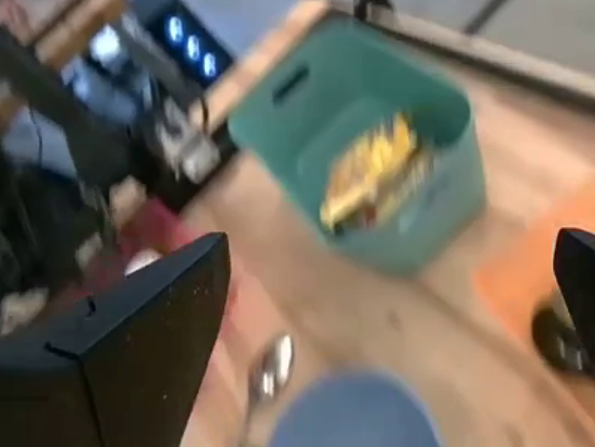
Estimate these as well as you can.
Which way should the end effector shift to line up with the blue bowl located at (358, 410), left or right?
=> Left, as far as I can tell.
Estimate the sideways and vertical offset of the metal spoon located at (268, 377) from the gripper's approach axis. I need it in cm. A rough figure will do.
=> Move the gripper 10 centimeters to the left and 31 centimeters down.
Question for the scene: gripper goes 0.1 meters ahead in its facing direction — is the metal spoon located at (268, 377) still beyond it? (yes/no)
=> yes
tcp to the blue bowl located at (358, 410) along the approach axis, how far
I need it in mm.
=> Estimated 214 millimeters.
